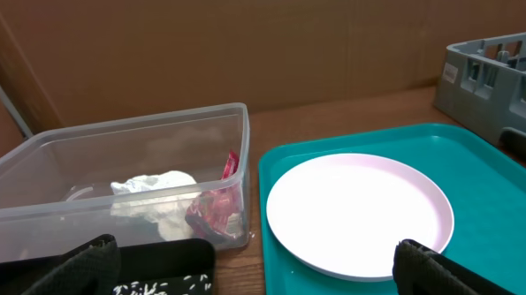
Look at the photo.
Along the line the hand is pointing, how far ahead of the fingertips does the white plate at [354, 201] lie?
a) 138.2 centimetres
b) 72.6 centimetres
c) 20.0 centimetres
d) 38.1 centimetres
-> c
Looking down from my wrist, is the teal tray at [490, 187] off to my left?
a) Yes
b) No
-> b
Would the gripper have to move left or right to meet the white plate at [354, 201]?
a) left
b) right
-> b
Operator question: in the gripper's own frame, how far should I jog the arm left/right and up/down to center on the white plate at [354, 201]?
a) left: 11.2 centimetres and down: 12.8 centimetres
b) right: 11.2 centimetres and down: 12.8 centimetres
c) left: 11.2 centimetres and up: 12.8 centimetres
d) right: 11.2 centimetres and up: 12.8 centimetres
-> b
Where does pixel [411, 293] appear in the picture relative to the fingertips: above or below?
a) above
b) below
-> b
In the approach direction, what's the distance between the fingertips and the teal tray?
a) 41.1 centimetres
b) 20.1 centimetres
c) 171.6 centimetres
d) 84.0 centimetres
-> b
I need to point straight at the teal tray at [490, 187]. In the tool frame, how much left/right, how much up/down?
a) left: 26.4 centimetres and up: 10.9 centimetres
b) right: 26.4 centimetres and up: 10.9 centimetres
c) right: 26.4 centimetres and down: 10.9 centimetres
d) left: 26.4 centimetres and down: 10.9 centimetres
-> c
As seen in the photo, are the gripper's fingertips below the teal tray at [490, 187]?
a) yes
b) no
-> a
